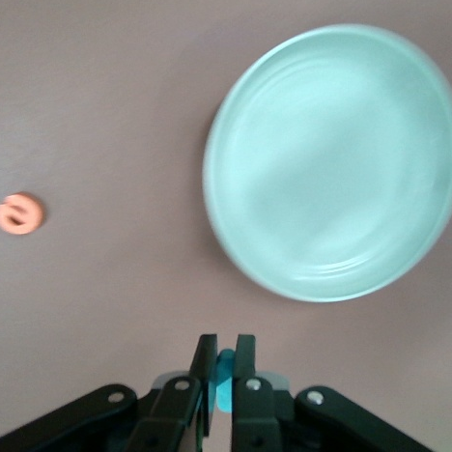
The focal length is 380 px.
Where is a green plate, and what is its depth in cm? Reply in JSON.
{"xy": [333, 157], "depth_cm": 28.9}
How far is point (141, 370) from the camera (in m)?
0.30
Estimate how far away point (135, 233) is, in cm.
27.3
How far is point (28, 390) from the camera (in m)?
0.28
